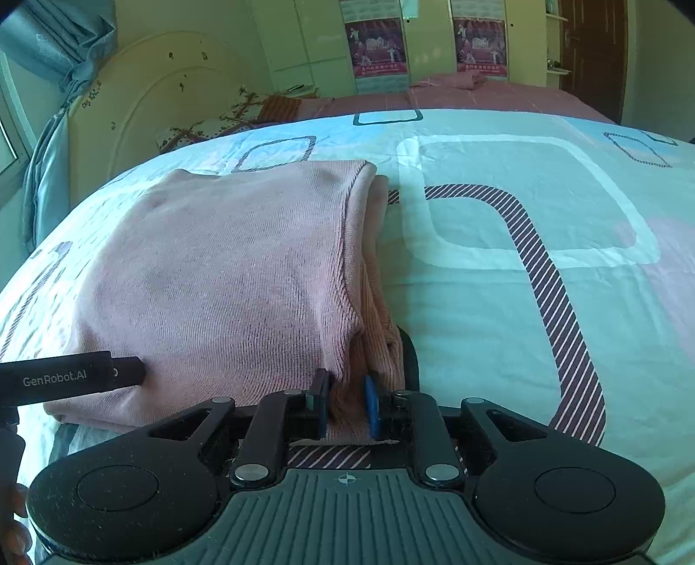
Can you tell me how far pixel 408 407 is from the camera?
86mm

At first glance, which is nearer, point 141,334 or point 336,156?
point 141,334

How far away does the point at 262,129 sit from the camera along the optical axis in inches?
19.65

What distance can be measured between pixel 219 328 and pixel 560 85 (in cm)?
325.0

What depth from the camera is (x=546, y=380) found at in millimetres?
148

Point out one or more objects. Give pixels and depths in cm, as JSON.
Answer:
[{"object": "headboard", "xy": [143, 117], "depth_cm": 84.3}]

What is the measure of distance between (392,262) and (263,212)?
0.315 ft

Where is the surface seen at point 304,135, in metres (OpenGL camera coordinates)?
(-0.063, 0.245, -0.437)

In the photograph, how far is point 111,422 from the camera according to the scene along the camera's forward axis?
14.9 cm

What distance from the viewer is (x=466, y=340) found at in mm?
174

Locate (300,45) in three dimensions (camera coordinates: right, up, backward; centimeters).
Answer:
(-33.0, 182.0, -177.5)

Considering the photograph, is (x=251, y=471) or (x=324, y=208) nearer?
(x=251, y=471)

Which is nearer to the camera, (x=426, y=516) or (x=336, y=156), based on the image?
(x=426, y=516)

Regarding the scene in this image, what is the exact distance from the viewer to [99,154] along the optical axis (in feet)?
2.251

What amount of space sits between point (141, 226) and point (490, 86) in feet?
5.933

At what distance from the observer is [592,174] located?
0.273 metres

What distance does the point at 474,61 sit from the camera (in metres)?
1.717

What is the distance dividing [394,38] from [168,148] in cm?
175.2
